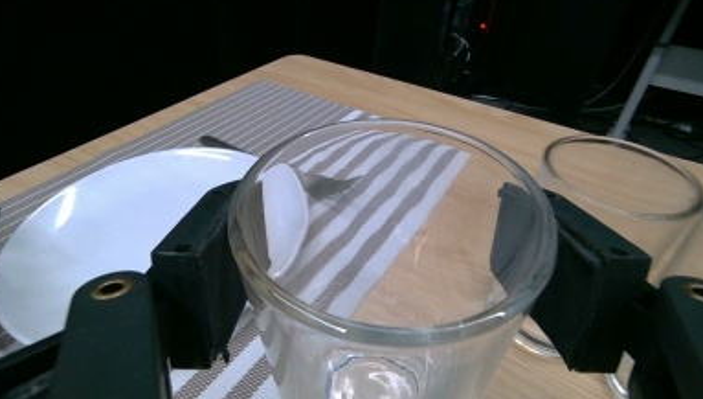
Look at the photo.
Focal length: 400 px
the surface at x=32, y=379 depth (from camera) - 62 mm.
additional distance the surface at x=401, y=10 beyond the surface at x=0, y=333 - 1161 mm.
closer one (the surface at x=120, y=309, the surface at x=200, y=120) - The surface at x=120, y=309.
